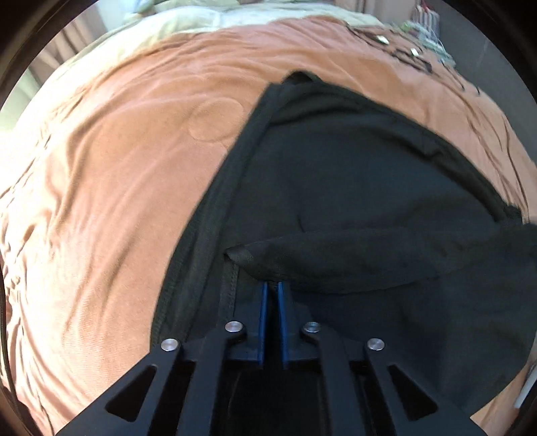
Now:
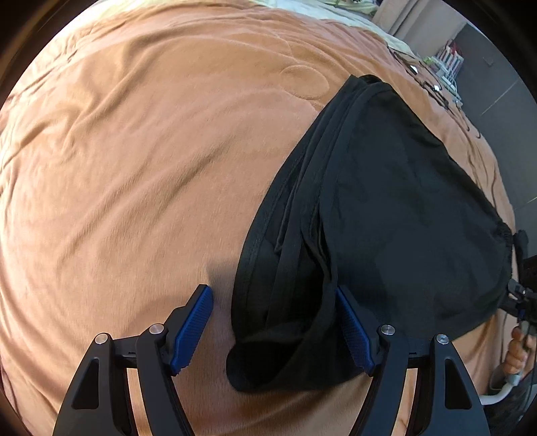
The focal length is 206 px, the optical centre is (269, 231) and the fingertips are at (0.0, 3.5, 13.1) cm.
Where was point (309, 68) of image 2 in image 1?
[219, 100]
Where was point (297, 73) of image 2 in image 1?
[206, 113]
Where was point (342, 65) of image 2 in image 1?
[261, 77]
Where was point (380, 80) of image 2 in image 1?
[309, 75]
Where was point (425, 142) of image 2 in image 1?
[380, 132]
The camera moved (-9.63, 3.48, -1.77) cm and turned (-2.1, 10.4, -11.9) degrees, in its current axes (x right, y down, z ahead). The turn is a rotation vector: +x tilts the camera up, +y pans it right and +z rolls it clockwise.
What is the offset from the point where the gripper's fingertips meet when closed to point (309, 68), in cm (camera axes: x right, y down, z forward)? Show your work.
Match in image 1: (219, 100)
Lens distortion: too large to triangulate
Estimated depth ≈ 17.8 cm
Right of the camera ≈ 4.6 cm
Down from the camera ≈ -18.5 cm
Offset = (right, down, depth) − fingertips = (4.6, -18.5, 17.8) − (0.0, 3.5, 13.1) = (4.6, -22.0, 4.7) cm
Would the fingertips close on that exact spot? no
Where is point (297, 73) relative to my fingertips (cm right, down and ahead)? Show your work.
Match in image 1: (206, 113)
Lens distortion: too large to triangulate
Estimated depth ≈ 17.5 cm
Right of the camera ≈ 3.1 cm
Down from the camera ≈ -17.2 cm
Offset = (right, down, depth) − fingertips = (3.1, -17.2, 17.5) − (0.0, 3.5, 13.1) = (3.1, -20.7, 4.4) cm
Would the fingertips close on that exact spot? no
